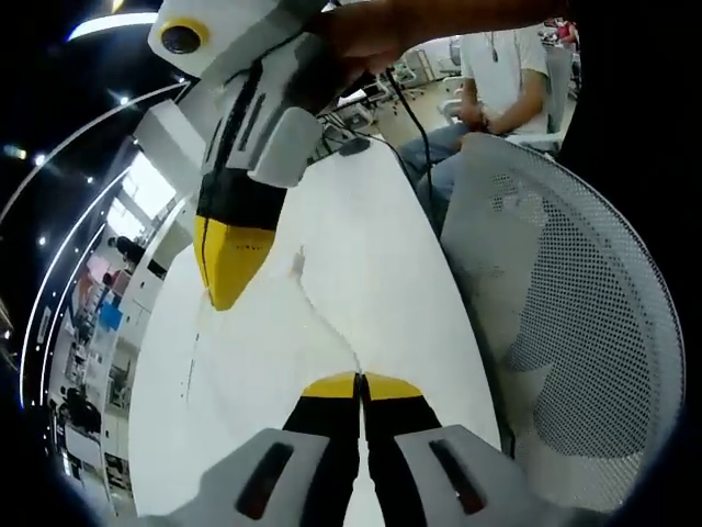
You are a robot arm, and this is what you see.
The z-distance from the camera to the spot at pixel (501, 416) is 0.17 m.
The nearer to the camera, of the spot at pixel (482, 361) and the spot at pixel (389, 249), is the spot at pixel (482, 361).
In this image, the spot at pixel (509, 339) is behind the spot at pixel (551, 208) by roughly 0.06 m.
